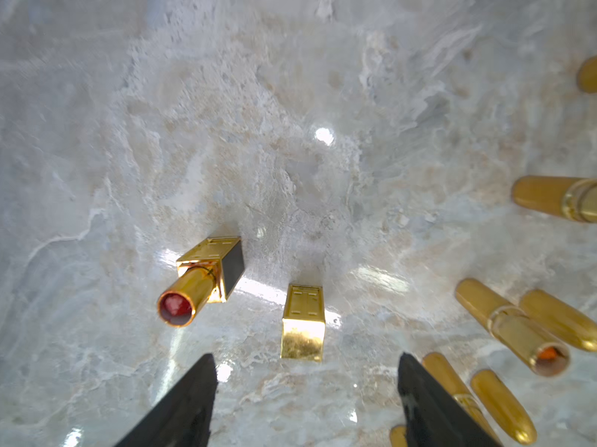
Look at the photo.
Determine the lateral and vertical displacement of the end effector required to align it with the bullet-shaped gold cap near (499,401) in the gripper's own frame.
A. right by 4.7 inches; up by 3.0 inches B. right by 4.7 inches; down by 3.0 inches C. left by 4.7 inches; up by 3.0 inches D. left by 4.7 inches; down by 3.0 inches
B. right by 4.7 inches; down by 3.0 inches
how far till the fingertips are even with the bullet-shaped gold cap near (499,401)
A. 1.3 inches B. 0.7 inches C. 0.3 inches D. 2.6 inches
A. 1.3 inches
